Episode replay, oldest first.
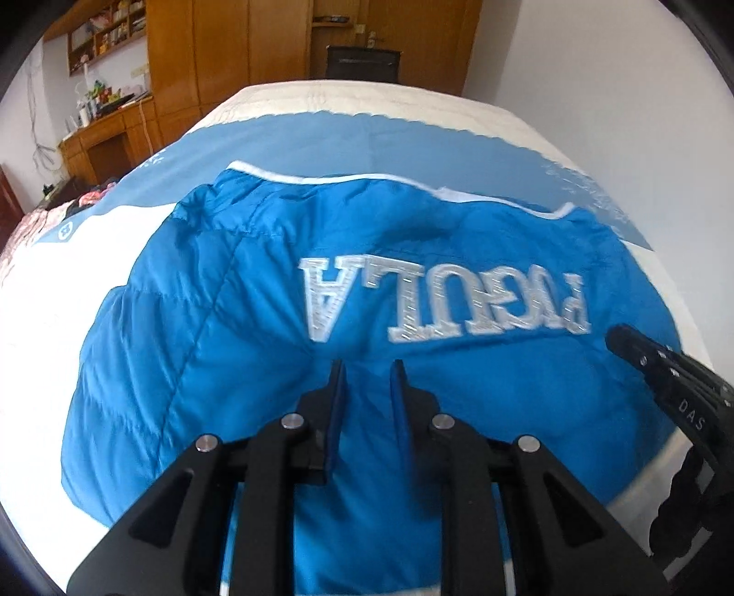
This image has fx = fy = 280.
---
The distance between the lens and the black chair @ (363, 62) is 47 inches.
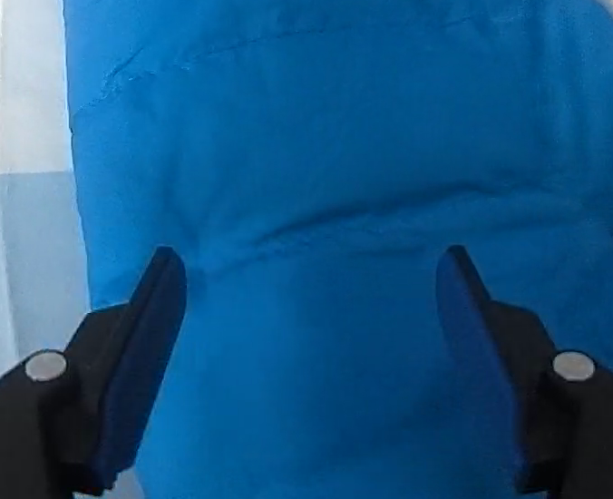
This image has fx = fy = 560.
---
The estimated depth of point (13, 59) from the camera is 8 inches.
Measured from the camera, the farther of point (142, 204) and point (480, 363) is point (142, 204).
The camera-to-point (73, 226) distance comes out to 8 inches.
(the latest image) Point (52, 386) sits 3 inches from the camera.
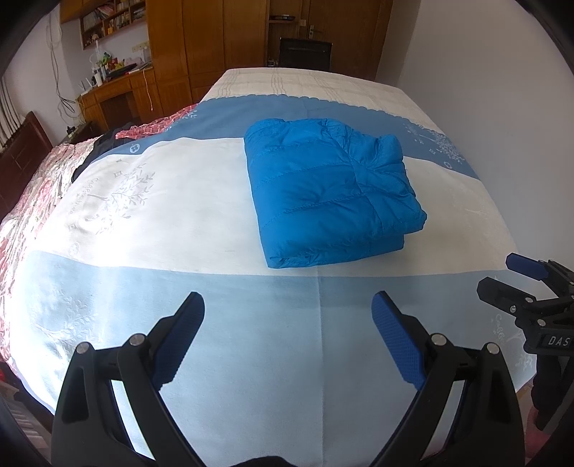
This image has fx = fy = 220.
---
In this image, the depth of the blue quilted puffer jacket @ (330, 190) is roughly 10 inches.
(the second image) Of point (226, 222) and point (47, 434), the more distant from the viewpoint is point (226, 222).
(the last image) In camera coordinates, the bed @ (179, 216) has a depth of 13 inches.
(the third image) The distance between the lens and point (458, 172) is 20 inches.
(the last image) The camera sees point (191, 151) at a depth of 17 inches.
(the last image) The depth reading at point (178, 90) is 63 inches.
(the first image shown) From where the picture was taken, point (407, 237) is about 8 inches away.
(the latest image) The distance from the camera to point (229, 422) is 7 inches.
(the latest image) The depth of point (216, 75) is 61 inches.
